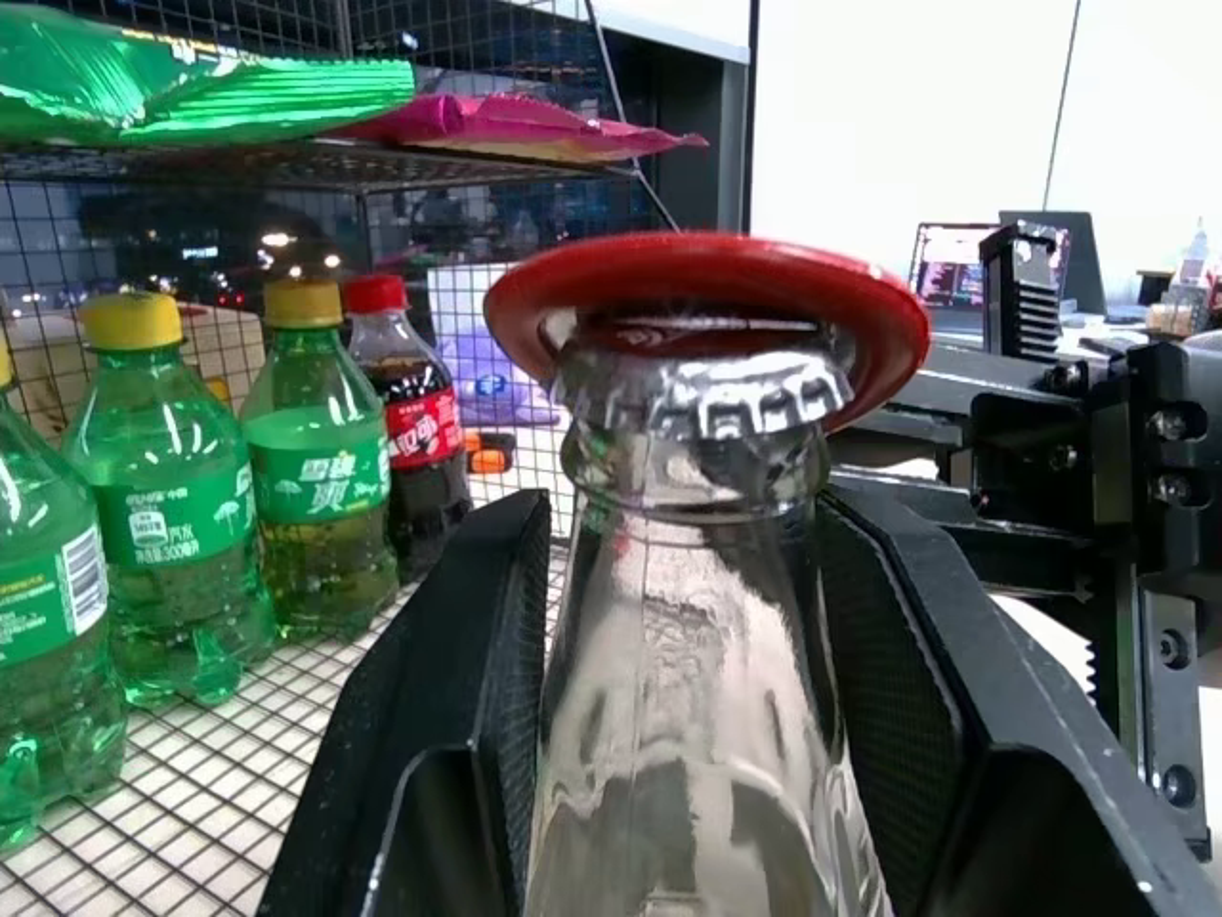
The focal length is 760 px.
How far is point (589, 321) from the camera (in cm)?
7.9
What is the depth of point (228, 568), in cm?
29.1
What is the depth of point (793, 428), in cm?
7.6
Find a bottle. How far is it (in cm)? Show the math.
Position in the image: (155, 444)
Endpoints: (116, 295), (217, 701)
Size in the image = √((217 − 116)² + (701 − 295)²) = 418 px
Real size ≈ 16.0 cm
Distance = focal length × real size / size in the image = 760 × 16.0 / 418 = 29.1 cm
